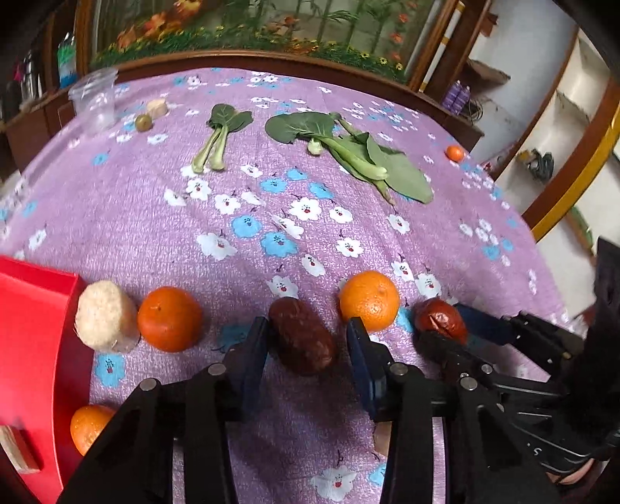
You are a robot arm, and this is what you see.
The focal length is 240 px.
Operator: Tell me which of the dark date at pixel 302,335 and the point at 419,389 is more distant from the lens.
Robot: The dark date at pixel 302,335
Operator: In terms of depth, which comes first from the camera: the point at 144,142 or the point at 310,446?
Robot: The point at 310,446
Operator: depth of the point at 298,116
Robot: Approximately 27 cm
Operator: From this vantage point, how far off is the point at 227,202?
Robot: Approximately 17 cm
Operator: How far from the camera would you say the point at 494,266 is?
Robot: Approximately 22 cm
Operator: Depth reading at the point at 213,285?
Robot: Approximately 13 cm
